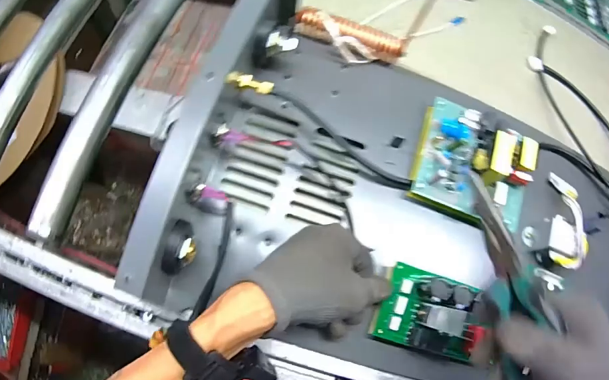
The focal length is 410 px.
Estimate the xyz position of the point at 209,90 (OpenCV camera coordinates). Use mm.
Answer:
(-79, -84, 331)

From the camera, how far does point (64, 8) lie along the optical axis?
48.7 cm

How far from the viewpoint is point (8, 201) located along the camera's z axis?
1293 millimetres

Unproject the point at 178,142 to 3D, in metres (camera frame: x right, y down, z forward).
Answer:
(-0.101, -0.040, 0.320)

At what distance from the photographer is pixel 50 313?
724 millimetres

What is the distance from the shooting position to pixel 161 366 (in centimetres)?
25.7

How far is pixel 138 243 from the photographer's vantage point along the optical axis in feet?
0.987

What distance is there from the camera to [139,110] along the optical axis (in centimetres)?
68.1

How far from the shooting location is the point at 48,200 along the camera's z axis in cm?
40.3

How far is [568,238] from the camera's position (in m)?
0.368

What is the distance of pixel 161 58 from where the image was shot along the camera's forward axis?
923 mm
